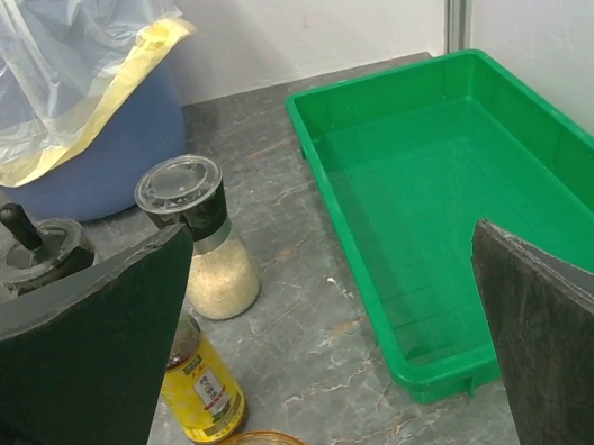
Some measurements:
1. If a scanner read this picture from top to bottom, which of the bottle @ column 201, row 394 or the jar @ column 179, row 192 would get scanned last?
the bottle
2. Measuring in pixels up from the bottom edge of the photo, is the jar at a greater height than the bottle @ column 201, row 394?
yes
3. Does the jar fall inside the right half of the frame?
no
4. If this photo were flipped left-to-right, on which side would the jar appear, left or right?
right
